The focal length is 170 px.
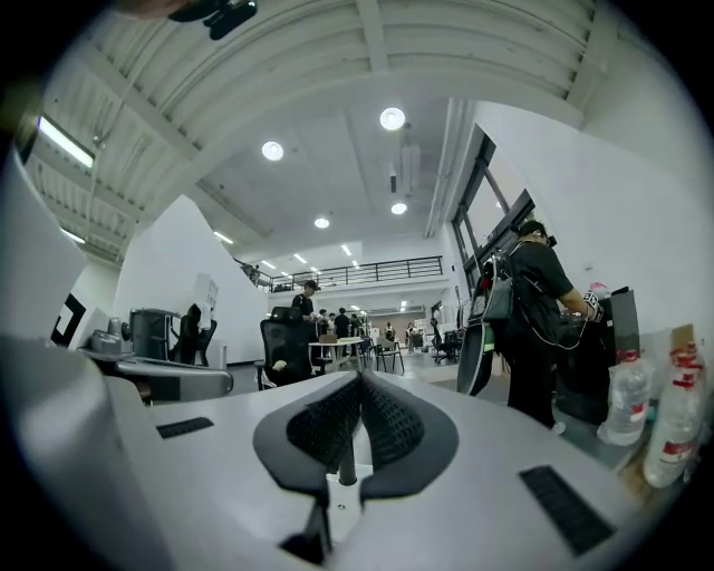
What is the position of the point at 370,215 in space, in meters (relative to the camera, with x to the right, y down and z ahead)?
(0.332, -3.121, 6.878)

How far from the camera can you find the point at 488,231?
3.47 meters

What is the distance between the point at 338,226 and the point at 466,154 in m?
5.51

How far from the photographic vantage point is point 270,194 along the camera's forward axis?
5.20m

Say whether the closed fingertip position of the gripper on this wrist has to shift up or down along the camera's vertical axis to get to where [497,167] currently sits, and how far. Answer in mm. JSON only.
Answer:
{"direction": "up", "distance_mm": 2606}

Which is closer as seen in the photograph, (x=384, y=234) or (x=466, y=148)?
(x=466, y=148)

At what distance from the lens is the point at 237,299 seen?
3.93m

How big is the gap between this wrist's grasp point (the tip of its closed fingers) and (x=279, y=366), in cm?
159.1

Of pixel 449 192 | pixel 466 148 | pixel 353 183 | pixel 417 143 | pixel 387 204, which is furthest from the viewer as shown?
pixel 387 204

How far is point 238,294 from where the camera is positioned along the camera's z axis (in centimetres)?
399.1

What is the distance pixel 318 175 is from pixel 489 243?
533.9cm

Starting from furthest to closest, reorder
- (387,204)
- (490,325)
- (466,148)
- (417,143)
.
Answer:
(387,204), (417,143), (466,148), (490,325)

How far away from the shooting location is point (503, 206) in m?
2.59

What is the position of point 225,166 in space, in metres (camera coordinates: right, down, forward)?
(-4.324, -3.851, 3.744)

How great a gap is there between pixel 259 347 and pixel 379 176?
6760mm

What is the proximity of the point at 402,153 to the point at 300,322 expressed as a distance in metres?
4.89

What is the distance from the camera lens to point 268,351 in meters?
1.45

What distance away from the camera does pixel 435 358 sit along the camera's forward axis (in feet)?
14.85

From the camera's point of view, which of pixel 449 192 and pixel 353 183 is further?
pixel 353 183

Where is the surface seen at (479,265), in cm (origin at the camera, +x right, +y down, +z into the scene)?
(312.3, -61.5, 401.7)

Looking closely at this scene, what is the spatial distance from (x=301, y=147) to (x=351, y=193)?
235.9cm

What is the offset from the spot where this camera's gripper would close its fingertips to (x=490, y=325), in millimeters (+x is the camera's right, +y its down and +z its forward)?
(668, 136, 642)

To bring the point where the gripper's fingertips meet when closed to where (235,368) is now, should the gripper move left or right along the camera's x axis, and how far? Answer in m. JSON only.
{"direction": "left", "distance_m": 3.179}

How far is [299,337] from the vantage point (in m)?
1.69

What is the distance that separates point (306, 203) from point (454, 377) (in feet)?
22.92

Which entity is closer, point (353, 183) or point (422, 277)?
point (353, 183)

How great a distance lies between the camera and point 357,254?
7.70 metres
